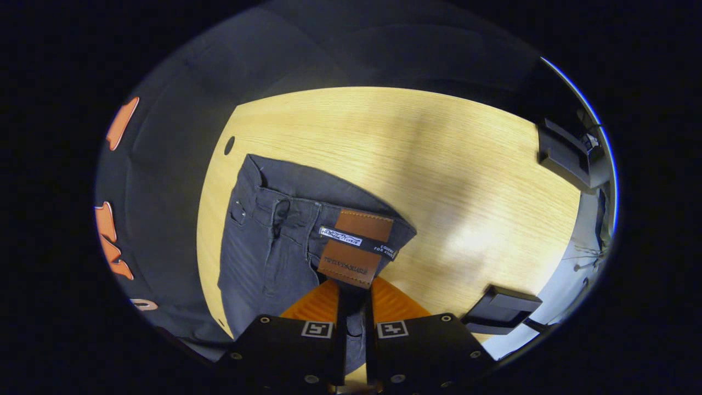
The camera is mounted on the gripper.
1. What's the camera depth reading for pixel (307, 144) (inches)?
About 8.9 inches.
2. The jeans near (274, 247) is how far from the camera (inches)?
It's roughly 7.6 inches from the lens.
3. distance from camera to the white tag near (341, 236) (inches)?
Roughly 5.0 inches.
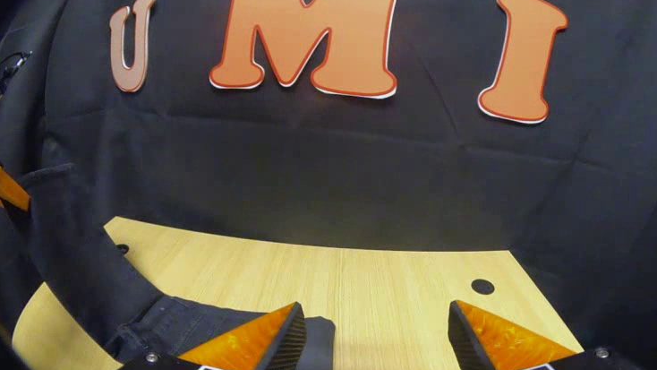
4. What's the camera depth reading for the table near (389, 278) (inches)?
About 21.5 inches.
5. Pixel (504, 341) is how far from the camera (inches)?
It's roughly 3.4 inches from the lens.
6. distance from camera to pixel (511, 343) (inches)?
Roughly 3.3 inches.
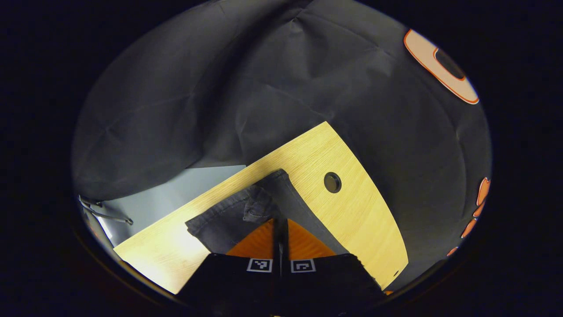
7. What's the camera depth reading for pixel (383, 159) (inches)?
About 13.9 inches.
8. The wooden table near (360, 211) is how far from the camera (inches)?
It's roughly 12.5 inches from the lens.
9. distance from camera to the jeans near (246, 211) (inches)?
Roughly 8.2 inches.
